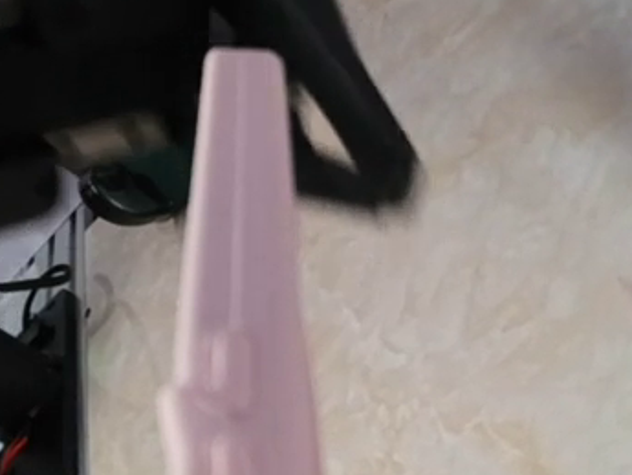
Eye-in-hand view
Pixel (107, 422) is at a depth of 0.534 meters.
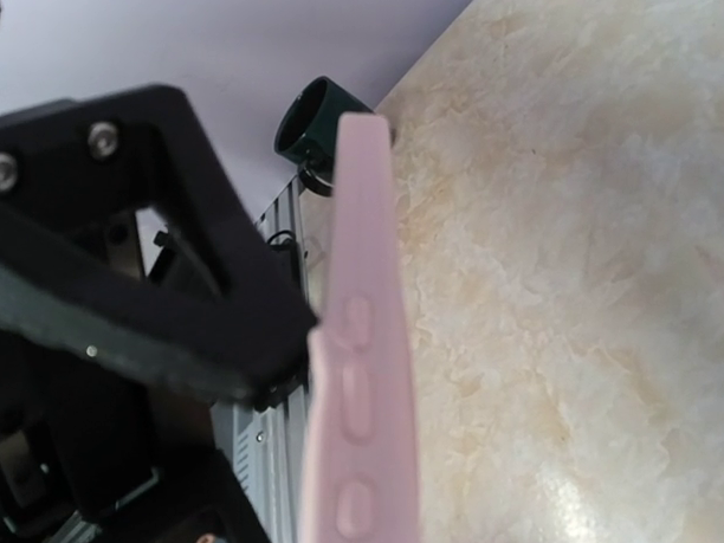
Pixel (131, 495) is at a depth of 0.170 meters.
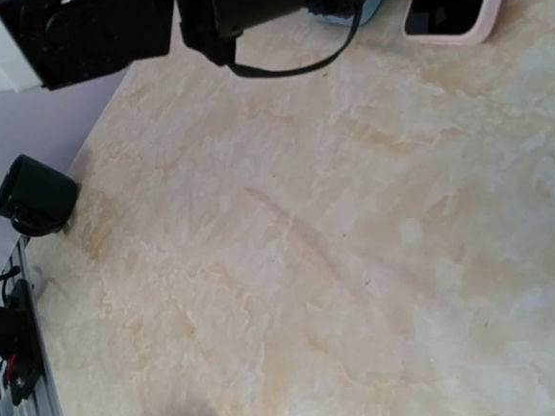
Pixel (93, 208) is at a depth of 0.576 meters.
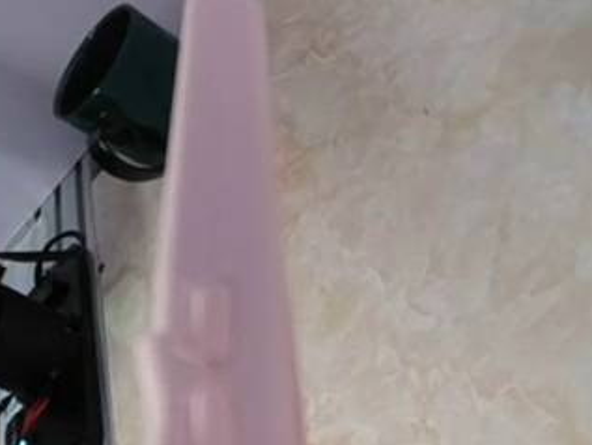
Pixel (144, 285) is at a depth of 0.594 meters.
